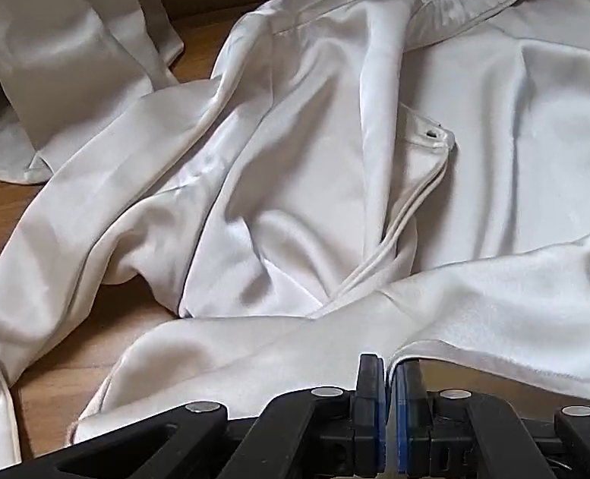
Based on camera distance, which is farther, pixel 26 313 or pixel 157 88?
pixel 157 88

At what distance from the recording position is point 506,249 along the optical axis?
0.25 meters

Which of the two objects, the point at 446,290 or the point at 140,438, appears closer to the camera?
the point at 140,438

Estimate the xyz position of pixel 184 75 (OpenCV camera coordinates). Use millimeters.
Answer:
(-71, -100, 339)

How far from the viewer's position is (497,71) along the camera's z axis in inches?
11.81

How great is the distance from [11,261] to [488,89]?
266 mm

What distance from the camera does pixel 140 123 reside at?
28.2 centimetres

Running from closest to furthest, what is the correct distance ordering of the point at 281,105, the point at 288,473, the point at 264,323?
1. the point at 288,473
2. the point at 264,323
3. the point at 281,105

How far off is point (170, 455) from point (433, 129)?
242mm

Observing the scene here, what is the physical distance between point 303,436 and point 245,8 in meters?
0.36

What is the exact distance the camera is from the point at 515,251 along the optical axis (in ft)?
0.81

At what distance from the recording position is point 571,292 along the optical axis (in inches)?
9.03

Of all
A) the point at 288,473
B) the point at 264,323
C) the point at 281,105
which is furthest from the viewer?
the point at 281,105

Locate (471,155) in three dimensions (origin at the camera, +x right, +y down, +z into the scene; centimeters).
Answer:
(8.8, -4.2, 27.4)

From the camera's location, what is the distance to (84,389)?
0.785 feet

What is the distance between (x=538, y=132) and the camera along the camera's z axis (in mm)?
280

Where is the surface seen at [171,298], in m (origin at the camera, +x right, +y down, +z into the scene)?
(-0.054, 0.026, 0.244)

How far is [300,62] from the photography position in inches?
12.30

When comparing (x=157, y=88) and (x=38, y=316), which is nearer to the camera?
(x=38, y=316)

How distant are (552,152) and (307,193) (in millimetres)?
130

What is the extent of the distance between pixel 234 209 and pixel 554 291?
0.478 ft

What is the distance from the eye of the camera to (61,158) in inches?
11.61

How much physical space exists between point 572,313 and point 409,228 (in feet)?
0.27
